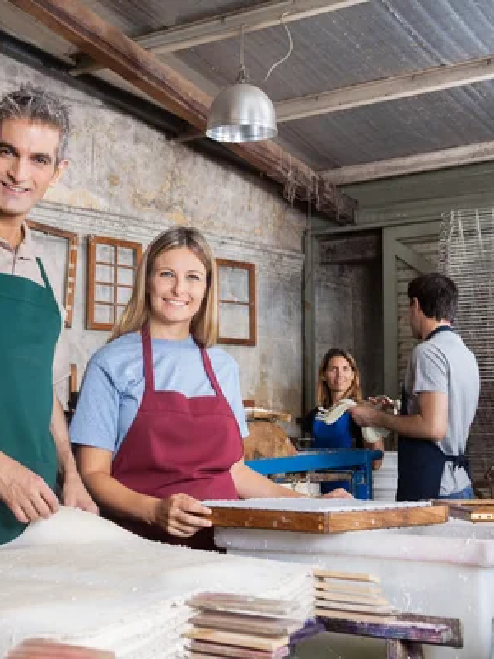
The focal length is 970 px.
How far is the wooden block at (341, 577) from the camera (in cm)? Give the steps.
Edges: (313, 575), (376, 579)
True size ≈ 7.4 cm
Apparent size = sqrt((376 - 313)^2 + (579 - 575)^2) = 63 px
Distance from the camera = focal length * true size / apparent size = 970 * 7.4 / 63 = 113.9 cm
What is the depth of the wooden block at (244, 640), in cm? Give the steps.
Edges: (187, 634), (288, 644)
True size ≈ 9.2 cm
Apparent size = sqrt((288 - 187)^2 + (644 - 634)^2) = 101 px
Distance from the camera = focal length * true size / apparent size = 970 * 9.2 / 101 = 88.4 cm
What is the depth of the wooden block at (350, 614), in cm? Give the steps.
Edges: (315, 613), (395, 618)
True size ≈ 9.0 cm
Apparent size = sqrt((395 - 315)^2 + (618 - 613)^2) = 80 px
Distance from the camera = focal length * true size / apparent size = 970 * 9.0 / 80 = 109.1 cm
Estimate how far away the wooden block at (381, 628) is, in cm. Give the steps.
Edges: (317, 617), (461, 634)
True size ≈ 15.9 cm
Apparent size = sqrt((461 - 317)^2 + (634 - 617)^2) = 145 px
Distance from the camera = focal length * true size / apparent size = 970 * 15.9 / 145 = 106.4 cm
